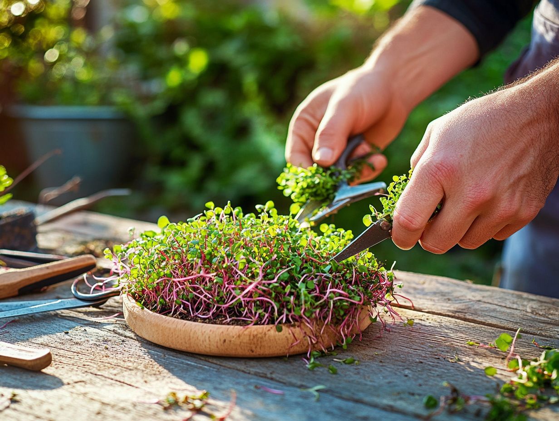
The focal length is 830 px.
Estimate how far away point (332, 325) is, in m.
0.646
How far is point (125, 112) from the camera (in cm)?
202.6
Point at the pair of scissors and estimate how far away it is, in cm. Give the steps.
Location: (341, 192)
Edge pixels: (303, 223), (364, 139)
Apparent size = √((364 − 303)² + (223 − 139)²) = 104 px
Physical size ≈ 9.9 cm
Depth = focal length × physical size ÷ apparent size = 830 × 9.9 ÷ 104 = 79.0 cm
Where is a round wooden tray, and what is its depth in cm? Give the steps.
Location: (223, 335)
Edge pixels: (127, 323), (362, 330)
Apparent size = √((362 − 127)² + (330 − 323)²) = 235 px
Physical size ≈ 18.1 cm
Depth = focal length × physical size ÷ apparent size = 830 × 18.1 ÷ 235 = 63.9 cm
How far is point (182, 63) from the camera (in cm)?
208.5
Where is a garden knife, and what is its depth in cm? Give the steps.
Location: (366, 238)
Edge pixels: (335, 260), (391, 222)
Apparent size = √((391 − 335)² + (260 − 222)²) = 68 px
Physical size ≈ 5.4 cm
Depth = focal length × physical size ÷ apparent size = 830 × 5.4 ÷ 68 = 65.9 cm
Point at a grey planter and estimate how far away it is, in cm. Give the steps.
Location: (77, 143)
Edge pixels: (7, 113), (127, 160)
Apparent size = √((127 − 7)² + (160 − 113)²) = 129 px
Physical size ≈ 31.0 cm
Depth = focal length × physical size ÷ apparent size = 830 × 31.0 ÷ 129 = 199.5 cm
